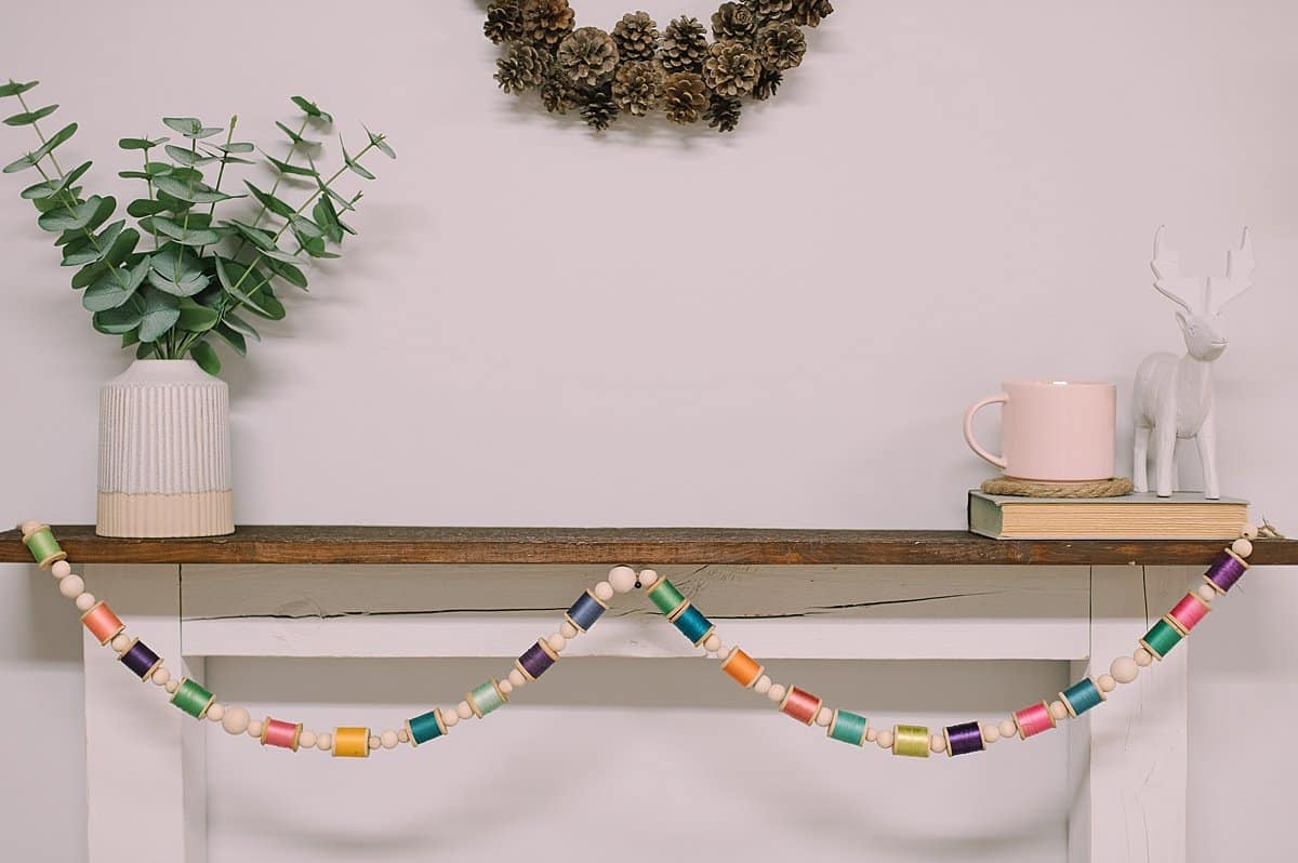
**Give me the direct distance from the woven rope coaster @ x=1057, y=487 to the white ribbed vase @ x=163, y=452.**
about 0.7 m

**Give me the direct distance from the deer antler @ x=1232, y=275 to the pink ceramic mug @ x=1053, y=429.**
about 0.2 m

**Given 0.63 m, is the deer antler @ x=1232, y=275 nearer the camera than that?**
no

